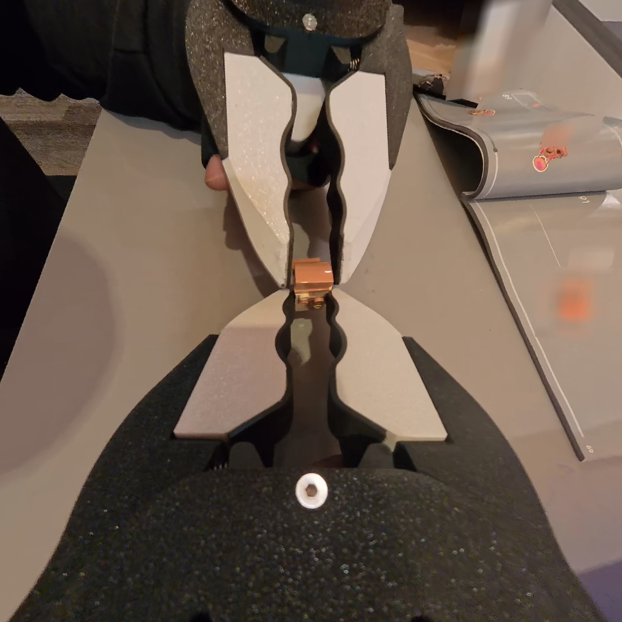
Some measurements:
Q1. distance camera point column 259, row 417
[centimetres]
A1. 6.7

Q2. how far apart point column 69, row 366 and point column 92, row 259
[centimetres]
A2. 7.6

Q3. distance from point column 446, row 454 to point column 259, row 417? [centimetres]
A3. 4.5

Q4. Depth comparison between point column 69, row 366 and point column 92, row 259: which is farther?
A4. point column 92, row 259

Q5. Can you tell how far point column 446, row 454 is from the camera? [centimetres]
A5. 6.0

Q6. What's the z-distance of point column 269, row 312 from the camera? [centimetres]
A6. 10.6

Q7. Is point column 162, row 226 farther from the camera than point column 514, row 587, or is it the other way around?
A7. point column 162, row 226

